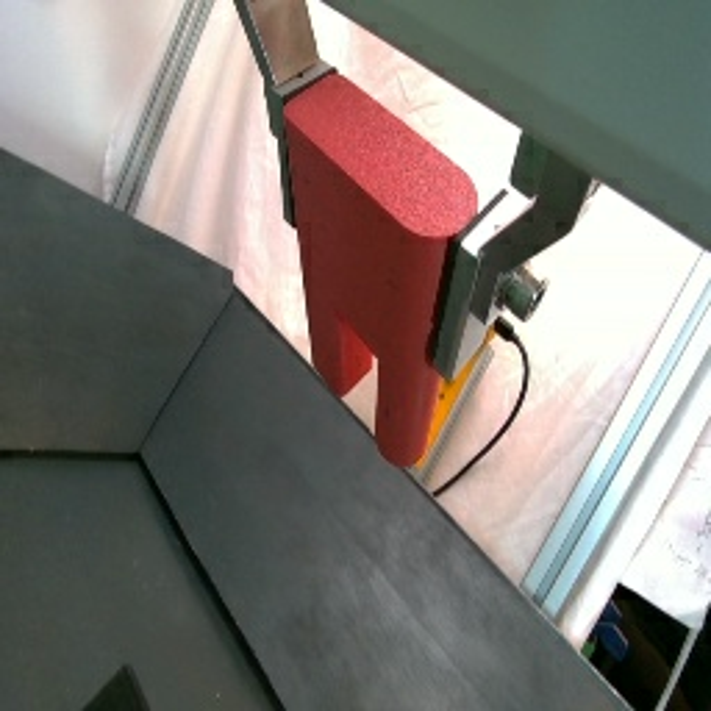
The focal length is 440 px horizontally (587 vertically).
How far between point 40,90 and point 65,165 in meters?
0.107

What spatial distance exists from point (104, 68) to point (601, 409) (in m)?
0.996

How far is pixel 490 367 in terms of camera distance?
1.761 ft

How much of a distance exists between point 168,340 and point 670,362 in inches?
21.44

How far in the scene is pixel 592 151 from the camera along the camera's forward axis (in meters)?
0.062

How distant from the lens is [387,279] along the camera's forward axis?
0.114 metres

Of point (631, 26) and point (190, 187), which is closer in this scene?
point (631, 26)

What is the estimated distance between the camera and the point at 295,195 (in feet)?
0.444

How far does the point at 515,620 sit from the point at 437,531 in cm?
8.8

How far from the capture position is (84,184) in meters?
0.918

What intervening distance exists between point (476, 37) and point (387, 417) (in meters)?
0.102

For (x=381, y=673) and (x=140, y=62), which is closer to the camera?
(x=381, y=673)

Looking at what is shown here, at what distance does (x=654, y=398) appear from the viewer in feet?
1.403

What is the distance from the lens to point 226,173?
812mm

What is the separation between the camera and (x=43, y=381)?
397 mm

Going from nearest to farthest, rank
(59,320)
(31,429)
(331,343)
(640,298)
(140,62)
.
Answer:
(331,343), (31,429), (59,320), (640,298), (140,62)

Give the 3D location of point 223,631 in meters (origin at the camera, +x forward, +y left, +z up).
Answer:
(0.377, 0.108, -0.179)

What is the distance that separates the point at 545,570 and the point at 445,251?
0.425m

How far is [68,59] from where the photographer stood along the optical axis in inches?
32.64

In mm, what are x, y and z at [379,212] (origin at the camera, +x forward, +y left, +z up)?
(105, -8, 26)

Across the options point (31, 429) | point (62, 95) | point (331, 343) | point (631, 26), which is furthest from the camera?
point (62, 95)

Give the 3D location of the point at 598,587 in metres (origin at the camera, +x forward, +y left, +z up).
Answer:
(0.421, -0.246, -0.168)
